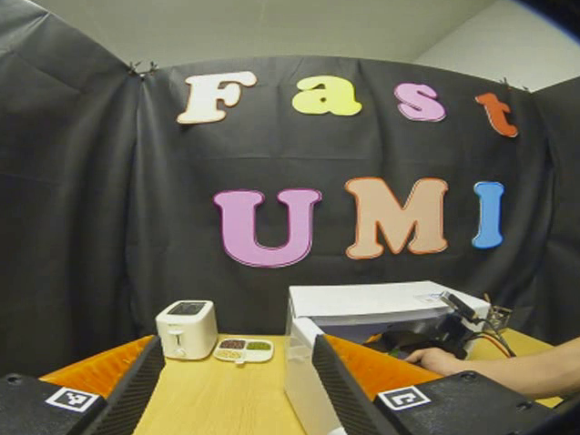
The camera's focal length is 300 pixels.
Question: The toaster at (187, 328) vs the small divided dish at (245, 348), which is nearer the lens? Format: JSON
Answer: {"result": "toaster"}

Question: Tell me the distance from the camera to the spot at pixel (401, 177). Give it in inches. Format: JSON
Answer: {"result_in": 33.4}

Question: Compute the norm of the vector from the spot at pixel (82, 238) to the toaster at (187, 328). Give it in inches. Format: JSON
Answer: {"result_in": 16.4}

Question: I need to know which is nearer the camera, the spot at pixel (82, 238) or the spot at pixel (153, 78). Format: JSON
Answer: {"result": "spot at pixel (82, 238)"}

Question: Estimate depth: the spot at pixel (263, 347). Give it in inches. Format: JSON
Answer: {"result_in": 30.8}

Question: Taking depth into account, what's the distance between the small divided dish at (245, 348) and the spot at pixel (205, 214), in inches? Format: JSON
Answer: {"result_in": 18.8}

